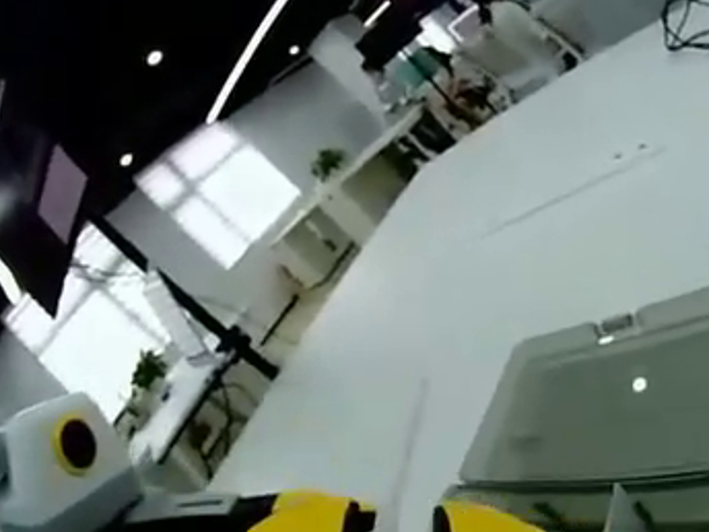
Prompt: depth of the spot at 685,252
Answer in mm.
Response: 253 millimetres.

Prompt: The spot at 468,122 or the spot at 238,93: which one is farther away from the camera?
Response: The spot at 238,93.

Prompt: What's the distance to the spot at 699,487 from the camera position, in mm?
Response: 113 millimetres.

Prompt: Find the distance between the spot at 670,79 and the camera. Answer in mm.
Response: 450 millimetres.

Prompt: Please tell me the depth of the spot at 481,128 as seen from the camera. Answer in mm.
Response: 1095 millimetres.

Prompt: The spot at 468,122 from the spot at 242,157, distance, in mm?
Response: 2921 millimetres.

